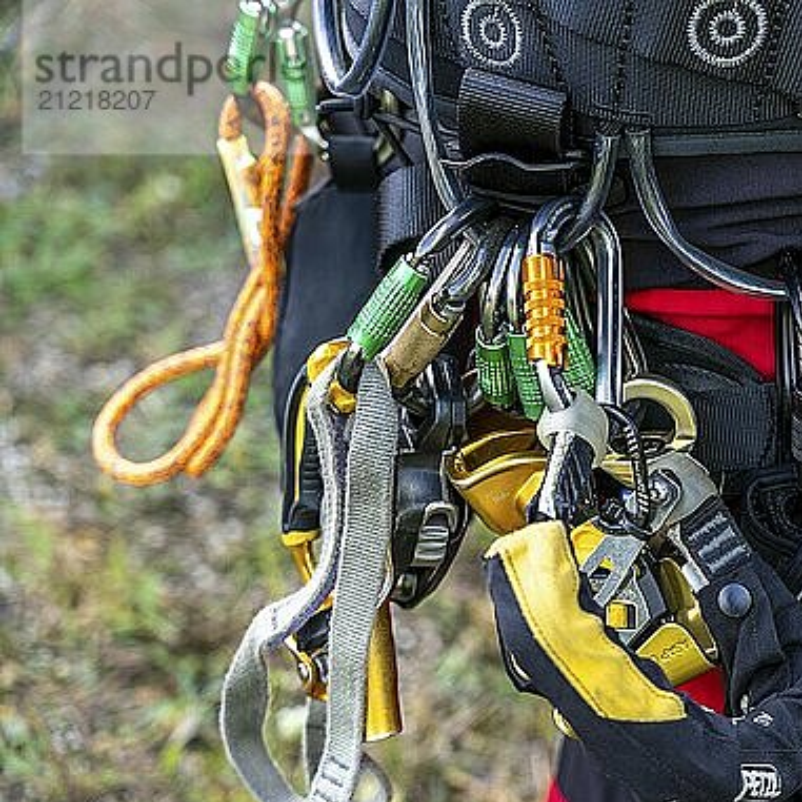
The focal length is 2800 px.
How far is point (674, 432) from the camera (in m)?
1.293
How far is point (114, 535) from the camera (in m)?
2.191
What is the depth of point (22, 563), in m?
2.144
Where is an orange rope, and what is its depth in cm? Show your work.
Pixel: (241, 323)
Edges: (156, 483), (287, 108)
Size in pixels = √((287 − 156)² + (483 − 108)²) = 397 px
Actual size ≈ 20.9 cm
Depth = focal length × actual size / size in pixels = 2800 × 20.9 / 397 = 147.4 cm
